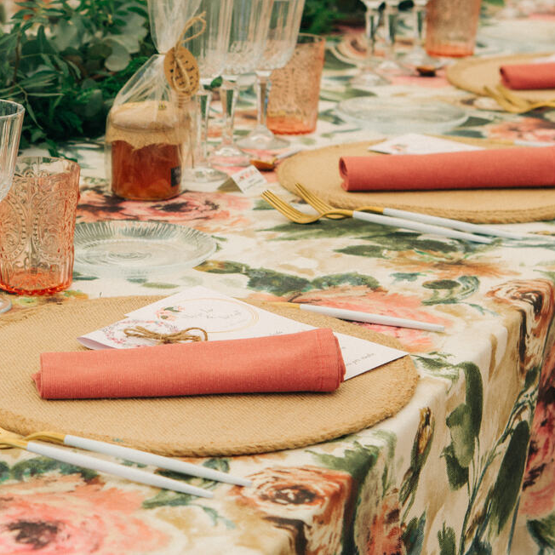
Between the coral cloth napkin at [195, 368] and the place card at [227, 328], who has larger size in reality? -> the place card
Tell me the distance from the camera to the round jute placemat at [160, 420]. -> 1.28 m
